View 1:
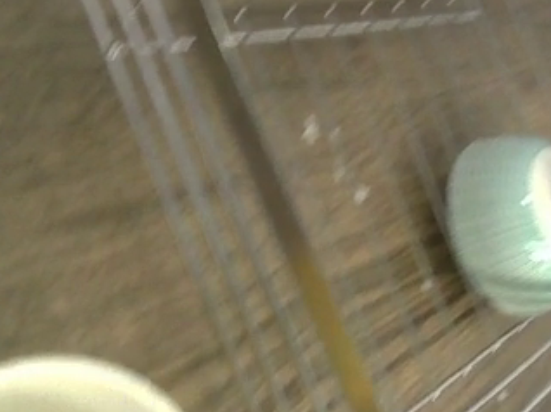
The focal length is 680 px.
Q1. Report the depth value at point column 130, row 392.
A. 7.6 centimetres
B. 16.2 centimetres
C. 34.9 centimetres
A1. B.

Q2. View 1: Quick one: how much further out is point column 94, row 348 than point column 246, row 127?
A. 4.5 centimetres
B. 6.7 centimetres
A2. B.

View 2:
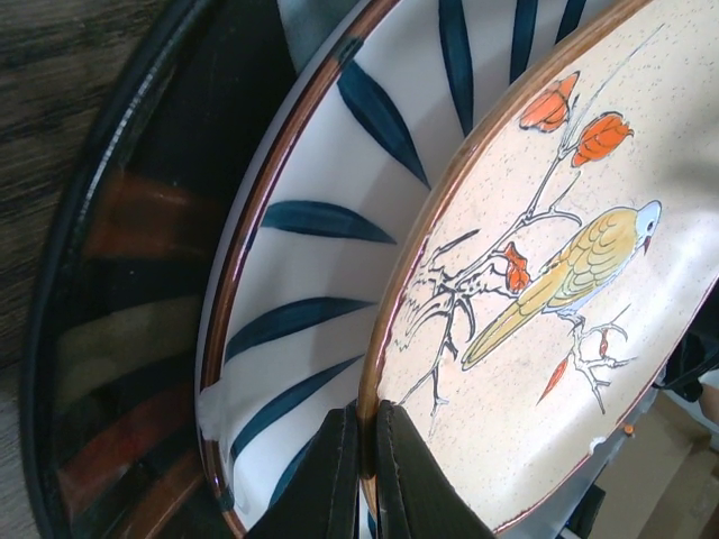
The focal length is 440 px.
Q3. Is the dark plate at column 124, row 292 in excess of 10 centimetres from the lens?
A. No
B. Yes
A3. A.

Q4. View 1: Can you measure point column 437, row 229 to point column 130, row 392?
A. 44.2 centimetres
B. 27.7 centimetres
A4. B.

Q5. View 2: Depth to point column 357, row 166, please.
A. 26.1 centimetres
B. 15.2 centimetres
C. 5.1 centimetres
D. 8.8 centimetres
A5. D.

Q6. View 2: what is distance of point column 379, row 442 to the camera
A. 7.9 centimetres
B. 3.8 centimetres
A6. A.

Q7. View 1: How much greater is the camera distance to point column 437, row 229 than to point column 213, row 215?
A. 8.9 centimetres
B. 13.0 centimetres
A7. A.

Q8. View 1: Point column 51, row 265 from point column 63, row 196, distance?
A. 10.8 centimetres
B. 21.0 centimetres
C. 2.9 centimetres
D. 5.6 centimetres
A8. C.

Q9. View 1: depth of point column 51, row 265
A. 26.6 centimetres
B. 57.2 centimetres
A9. A.

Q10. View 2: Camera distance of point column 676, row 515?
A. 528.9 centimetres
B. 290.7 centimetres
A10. B.

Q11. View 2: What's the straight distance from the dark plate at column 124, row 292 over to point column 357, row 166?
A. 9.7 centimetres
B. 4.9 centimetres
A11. B.

